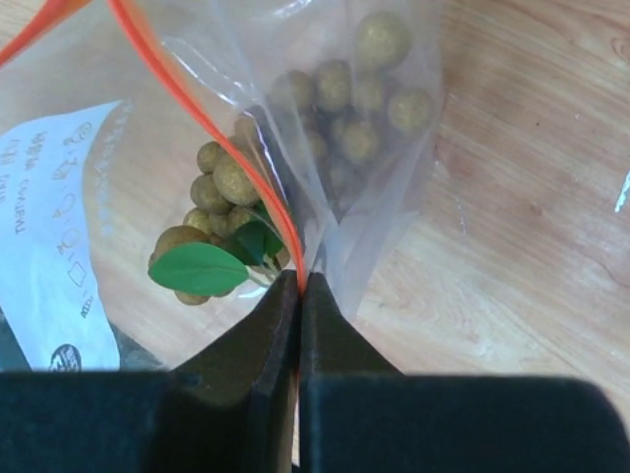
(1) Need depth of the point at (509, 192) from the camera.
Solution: 30.2cm.
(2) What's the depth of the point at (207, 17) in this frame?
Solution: 36.5cm.
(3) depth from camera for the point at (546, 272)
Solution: 30.4cm.
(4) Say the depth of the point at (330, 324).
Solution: 10.4cm.
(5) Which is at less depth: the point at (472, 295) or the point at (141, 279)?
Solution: The point at (472, 295).
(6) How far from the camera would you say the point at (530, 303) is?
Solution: 31.1cm.
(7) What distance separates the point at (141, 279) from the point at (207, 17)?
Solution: 21.3cm.
